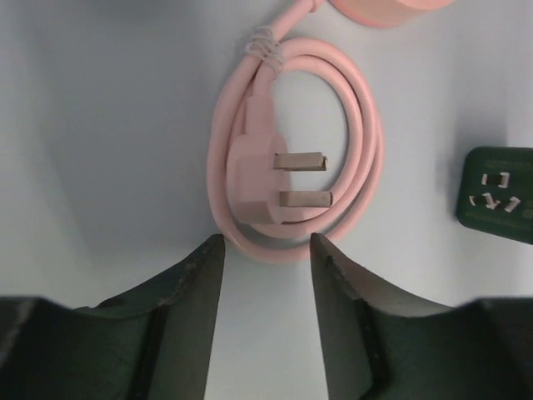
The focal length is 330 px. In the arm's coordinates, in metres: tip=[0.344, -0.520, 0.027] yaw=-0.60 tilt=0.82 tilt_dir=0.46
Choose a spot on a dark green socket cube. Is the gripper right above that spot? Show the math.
Dark green socket cube: pixel (497, 194)
Going straight down, the gripper lands at: (262, 239)
Error right in the picture ≈ 0.157 m
Error up in the picture ≈ 0.011 m
Picture right, in the arm's axes = (cos(yaw), sin(yaw)) = (cos(-0.60), sin(-0.60)) = (0.825, -0.565)
Picture up, in the arm's axes = (-sin(yaw), cos(yaw)) = (0.565, 0.825)
Move = error right × picture right + error up × picture up = 0.157 × (0.825, -0.565) + 0.011 × (0.565, 0.825) = (0.136, -0.080) m
Goal = tip + move = (0.344, -0.520) + (0.136, -0.080) = (0.480, -0.600) m
Length of the move = √(0.136² + (-0.080)²) = 0.158 m
Lined up (within 0.02 m)? 0.158 ≥ 0.02, so no
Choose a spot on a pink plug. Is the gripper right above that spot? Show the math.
Pink plug: pixel (253, 179)
Going straight down, the gripper lands at: (262, 239)
Error right in the picture ≈ -0.013 m
Error up in the picture ≈ 0.031 m
Picture right, in the arm's axes = (cos(yaw), sin(yaw)) = (cos(-0.60), sin(-0.60)) = (0.825, -0.565)
Picture up, in the arm's axes = (-sin(yaw), cos(yaw)) = (0.565, 0.825)
Move = error right × picture right + error up × picture up = -0.013 × (0.825, -0.565) + 0.031 × (0.565, 0.825) = (0.007, 0.033) m
Goal = tip + move = (0.344, -0.520) + (0.007, 0.033) = (0.351, -0.487) m
Length of the move = √(0.007² + 0.033²) = 0.034 m
Lined up (within 0.02 m)? 0.034 ≥ 0.02, so no
